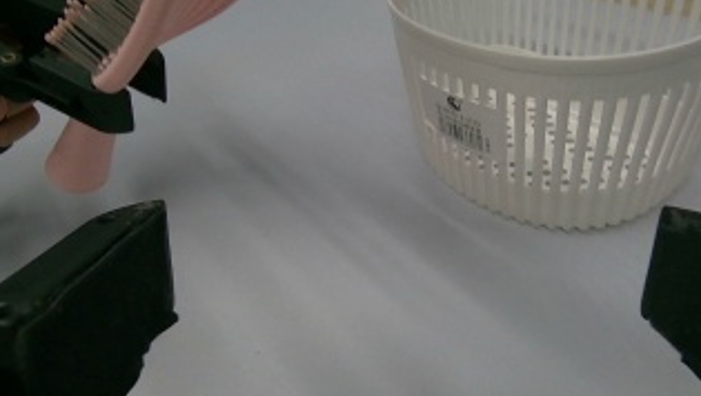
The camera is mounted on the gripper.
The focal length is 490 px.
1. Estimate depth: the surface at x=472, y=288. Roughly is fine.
The surface at x=472, y=288 lies at roughly 0.23 m from the camera.
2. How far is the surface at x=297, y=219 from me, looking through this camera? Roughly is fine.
The z-distance from the camera to the surface at x=297, y=219 is 0.28 m.
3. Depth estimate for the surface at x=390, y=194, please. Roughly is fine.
From the lens, the surface at x=390, y=194 is about 0.28 m away.
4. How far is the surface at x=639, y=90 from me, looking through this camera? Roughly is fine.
The scene depth at the surface at x=639, y=90 is 0.17 m.
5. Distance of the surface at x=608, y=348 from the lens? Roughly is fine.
From where the picture was taken, the surface at x=608, y=348 is about 0.19 m away.
